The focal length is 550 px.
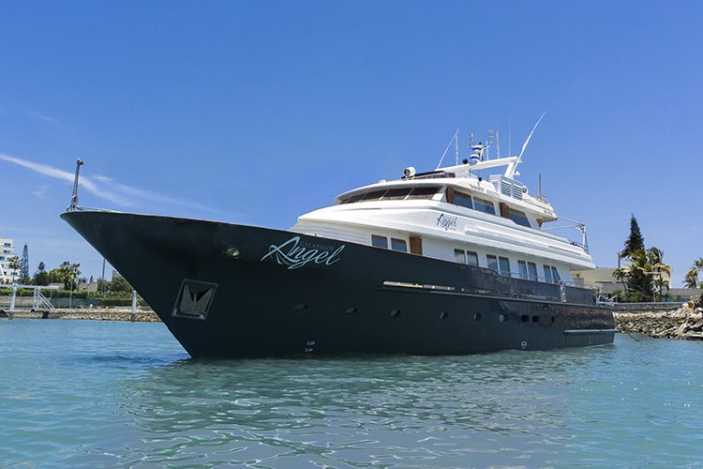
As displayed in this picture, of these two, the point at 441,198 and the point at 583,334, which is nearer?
the point at 441,198

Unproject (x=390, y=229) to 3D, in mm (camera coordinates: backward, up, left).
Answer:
(-14266, 134, -1009)

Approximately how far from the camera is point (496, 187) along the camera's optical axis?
60.5ft

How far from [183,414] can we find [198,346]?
16.9ft

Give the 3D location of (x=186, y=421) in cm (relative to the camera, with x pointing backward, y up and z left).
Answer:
(-639, -217, 191)

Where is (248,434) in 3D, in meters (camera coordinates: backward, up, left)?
(-5.87, -2.14, 1.10)

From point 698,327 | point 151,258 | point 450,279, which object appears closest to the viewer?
point 151,258

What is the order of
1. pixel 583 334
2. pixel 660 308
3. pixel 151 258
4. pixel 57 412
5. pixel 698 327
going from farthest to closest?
1. pixel 660 308
2. pixel 698 327
3. pixel 583 334
4. pixel 151 258
5. pixel 57 412

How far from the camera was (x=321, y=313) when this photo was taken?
12.2 metres

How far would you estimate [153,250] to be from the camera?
35.8 ft

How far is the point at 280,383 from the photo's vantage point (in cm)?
916

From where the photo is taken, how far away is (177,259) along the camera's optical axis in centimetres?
1098

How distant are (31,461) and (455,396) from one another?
574 cm

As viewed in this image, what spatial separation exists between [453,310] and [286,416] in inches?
325

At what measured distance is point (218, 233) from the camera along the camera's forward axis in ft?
35.4

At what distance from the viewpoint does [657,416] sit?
7559mm

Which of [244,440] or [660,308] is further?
[660,308]

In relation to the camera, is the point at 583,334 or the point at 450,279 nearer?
the point at 450,279

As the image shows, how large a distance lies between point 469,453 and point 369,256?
7.26 m

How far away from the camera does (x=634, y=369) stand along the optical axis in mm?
13836

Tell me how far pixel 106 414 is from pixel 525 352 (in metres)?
12.9

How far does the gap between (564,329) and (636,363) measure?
11.9 feet

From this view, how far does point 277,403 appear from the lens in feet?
24.7
